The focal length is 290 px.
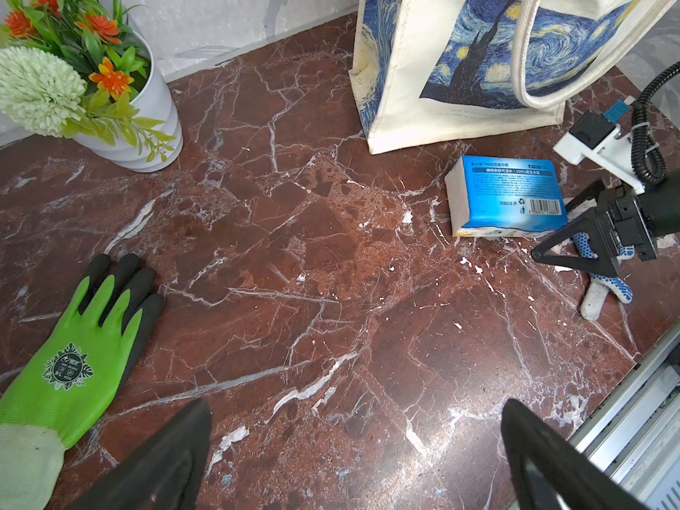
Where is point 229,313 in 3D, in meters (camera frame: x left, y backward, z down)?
(0.135, -0.366, 0.067)

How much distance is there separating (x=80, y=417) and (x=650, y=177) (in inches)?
23.89

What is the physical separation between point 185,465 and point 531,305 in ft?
1.429

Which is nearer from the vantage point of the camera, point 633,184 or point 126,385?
point 633,184

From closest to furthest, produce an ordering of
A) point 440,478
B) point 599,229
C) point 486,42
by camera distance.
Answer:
point 599,229 < point 486,42 < point 440,478

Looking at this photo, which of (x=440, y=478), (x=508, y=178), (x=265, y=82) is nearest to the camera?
(x=440, y=478)

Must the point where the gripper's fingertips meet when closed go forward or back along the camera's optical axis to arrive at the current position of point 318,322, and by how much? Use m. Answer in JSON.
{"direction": "forward", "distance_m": 0.272}

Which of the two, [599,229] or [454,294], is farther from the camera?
[454,294]

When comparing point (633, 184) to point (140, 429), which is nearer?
point (633, 184)

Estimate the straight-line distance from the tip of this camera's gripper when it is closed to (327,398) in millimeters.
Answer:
271

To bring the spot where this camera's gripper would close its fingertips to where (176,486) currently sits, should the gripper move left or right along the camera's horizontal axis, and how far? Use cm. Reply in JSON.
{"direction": "left", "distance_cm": 5.2}

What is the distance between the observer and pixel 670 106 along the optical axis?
0.518m

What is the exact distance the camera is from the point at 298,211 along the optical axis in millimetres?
409

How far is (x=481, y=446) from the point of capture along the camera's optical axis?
1.096ft

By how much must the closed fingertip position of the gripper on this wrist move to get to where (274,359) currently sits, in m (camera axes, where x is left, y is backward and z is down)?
(0.085, -0.257, 0.068)

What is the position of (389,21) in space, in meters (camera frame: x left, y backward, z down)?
(-0.055, -0.312, -0.242)

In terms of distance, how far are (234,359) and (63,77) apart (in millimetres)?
298

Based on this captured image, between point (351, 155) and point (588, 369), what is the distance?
437 mm

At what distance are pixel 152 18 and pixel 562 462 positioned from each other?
1.949 ft

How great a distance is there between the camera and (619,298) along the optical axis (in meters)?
0.384

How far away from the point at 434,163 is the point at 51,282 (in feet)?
1.735

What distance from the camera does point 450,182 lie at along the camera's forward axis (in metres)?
0.412

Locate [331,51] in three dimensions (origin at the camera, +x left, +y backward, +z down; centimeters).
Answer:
(1.3, -49.9, -33.2)

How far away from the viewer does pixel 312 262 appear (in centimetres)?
38.9

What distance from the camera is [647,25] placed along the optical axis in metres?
0.244

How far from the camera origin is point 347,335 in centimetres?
36.4

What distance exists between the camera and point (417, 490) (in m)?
0.319
